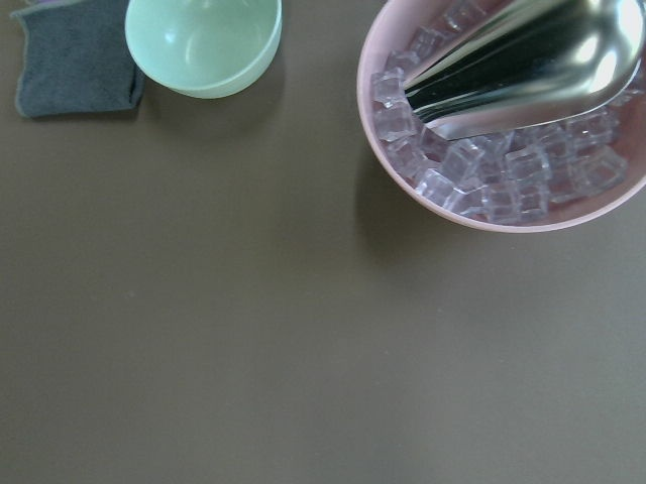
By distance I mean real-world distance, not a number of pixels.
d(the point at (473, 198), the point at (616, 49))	122mm
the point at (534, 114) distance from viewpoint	308mm
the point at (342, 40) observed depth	427mm
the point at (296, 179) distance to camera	410mm
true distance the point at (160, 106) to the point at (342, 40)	181mm
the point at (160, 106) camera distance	443mm
